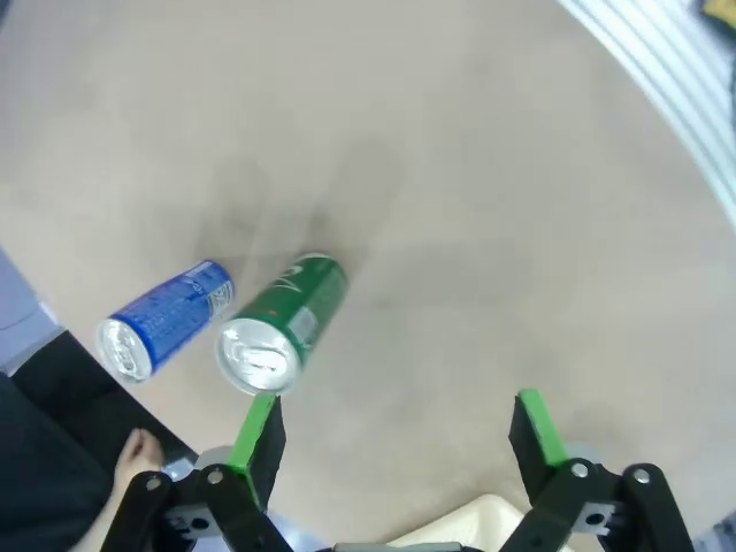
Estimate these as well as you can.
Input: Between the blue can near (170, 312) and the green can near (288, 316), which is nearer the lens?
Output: The closer one is the green can.
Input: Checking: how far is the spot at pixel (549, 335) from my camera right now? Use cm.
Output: About 32.8 centimetres from the camera.
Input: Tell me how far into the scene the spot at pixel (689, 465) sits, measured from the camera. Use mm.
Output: Depth: 348 millimetres.
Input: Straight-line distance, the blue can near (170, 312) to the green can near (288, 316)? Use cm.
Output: Best guess: 10.6 centimetres.
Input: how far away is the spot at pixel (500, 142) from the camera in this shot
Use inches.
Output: Around 11.2 inches.
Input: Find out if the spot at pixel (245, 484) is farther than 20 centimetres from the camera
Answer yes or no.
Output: No.
